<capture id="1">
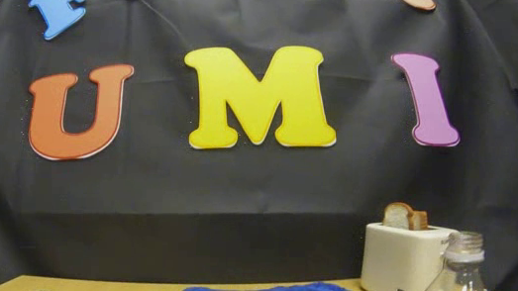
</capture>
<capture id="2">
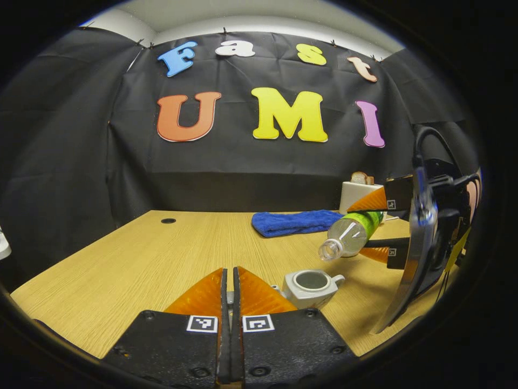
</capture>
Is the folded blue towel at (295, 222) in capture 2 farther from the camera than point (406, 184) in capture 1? No
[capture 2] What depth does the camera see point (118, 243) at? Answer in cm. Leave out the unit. 30.3
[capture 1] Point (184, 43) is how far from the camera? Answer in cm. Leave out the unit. 75.3
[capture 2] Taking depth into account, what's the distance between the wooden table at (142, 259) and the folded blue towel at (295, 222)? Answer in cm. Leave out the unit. 39.4
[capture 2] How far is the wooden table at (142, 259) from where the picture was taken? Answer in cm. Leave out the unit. 26.2
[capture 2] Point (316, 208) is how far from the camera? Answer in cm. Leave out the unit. 72.2
